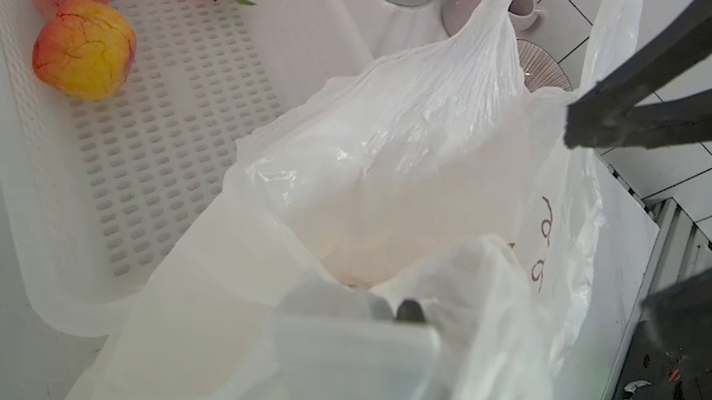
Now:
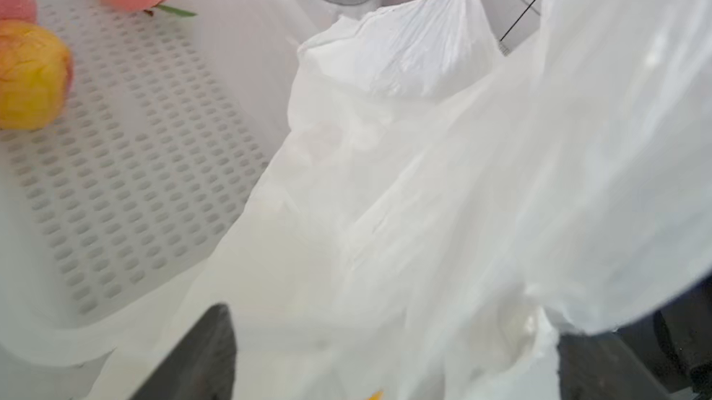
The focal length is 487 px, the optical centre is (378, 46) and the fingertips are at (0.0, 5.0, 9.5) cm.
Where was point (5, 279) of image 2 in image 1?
[42, 249]
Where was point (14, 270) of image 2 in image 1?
[52, 241]
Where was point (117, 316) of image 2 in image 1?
[132, 299]
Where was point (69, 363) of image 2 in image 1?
[83, 334]
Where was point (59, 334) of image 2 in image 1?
[78, 306]
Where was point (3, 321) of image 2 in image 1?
[35, 285]
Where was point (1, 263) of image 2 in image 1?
[41, 234]
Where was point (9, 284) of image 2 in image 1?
[45, 254]
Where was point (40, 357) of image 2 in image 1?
[61, 323]
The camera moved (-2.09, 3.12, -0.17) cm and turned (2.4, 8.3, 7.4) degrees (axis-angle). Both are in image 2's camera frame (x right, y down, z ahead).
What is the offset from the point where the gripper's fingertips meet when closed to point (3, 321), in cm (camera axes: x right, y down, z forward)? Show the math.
In image 1: (35, 285)
Lens distortion: small
With the camera's turn undone = (35, 285) rotated by (-2.4, -8.3, -7.4) degrees = (-52, 396)
Parallax in y = 396 - 321 = 75 px
Pixels from centre = 396 - 46 = 350 px
Depth = (focal length × move down - pixels from centre × move ahead) / parallax = (487 × 3.12 - 350 × (-0.17)) / 75 = (1519.44 - (-59.5)) / 75 = 1578.94 / 75 = 21.1 cm
Right of the camera ≈ -16.3 cm
Down from the camera ≈ 11.2 cm
From the fingertips = (right, down, depth) - fingertips = (-16.3, 11.2, 21.1) - (0.0, 5.0, 9.5) = (-16.3, 6.2, 11.6) cm
If I closed now, would that point be between the fingertips? no
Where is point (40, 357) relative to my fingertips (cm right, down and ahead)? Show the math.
In image 1: (61, 323)
Lens distortion: small
With the camera's turn undone = (61, 323) rotated by (-2.4, -8.3, -7.4) degrees = (-15, 433)
Parallax in y = 433 - 357 = 76 px
Pixels from centre = 433 - 46 = 387 px
Depth = (focal length × move down - pixels from centre × move ahead) / parallax = (487 × 3.12 - 387 × (-0.17)) / 76 = (1519.44 - (-65.79)) / 76 = 1585.23 / 76 = 20.9 cm
Right of the camera ≈ -14.6 cm
Down from the camera ≈ 12.5 cm
From the fingertips = (right, down, depth) - fingertips = (-14.6, 12.5, 20.9) - (0.0, 5.0, 9.5) = (-14.6, 7.5, 11.4) cm
If I closed now, would that point be between the fingertips? no
